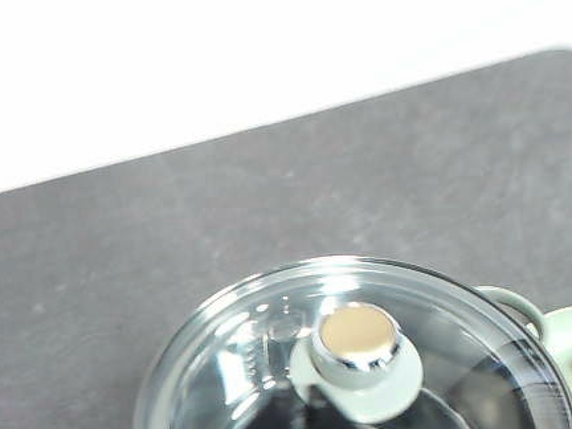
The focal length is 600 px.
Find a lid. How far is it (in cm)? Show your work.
Location: (477, 375)
Endpoints: (148, 375), (566, 394)
Size in the image = sqrt((566 - 148)^2 + (394 - 375)^2) = 418 px
Physical size: about 23.8 cm
Depth = focal length * physical size / size in the image = 600 * 23.8 / 418 = 34.2 cm
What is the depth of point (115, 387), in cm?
52.1
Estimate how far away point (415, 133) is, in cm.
82.4
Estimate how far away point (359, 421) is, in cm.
29.3
